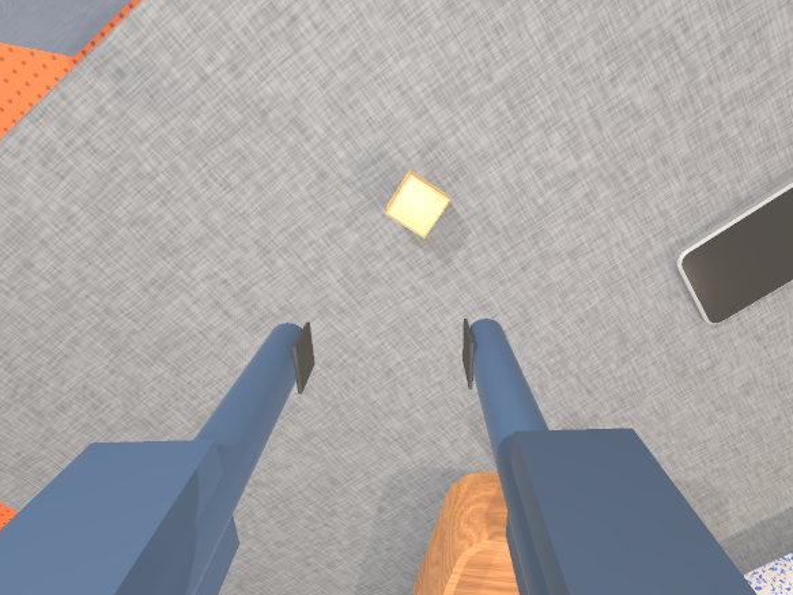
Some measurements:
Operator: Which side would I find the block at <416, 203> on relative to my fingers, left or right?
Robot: Right
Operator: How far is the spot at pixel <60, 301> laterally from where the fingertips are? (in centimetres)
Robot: 22.8cm to the left
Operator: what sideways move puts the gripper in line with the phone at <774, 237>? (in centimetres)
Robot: 25.6cm to the right
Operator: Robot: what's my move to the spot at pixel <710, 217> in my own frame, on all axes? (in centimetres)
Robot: 21.3cm to the right; 1.3cm up; 14.5cm forward
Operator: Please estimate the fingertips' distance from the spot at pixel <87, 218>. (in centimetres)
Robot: 23.4cm
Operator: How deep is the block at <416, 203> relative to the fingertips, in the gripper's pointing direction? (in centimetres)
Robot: 11.0cm
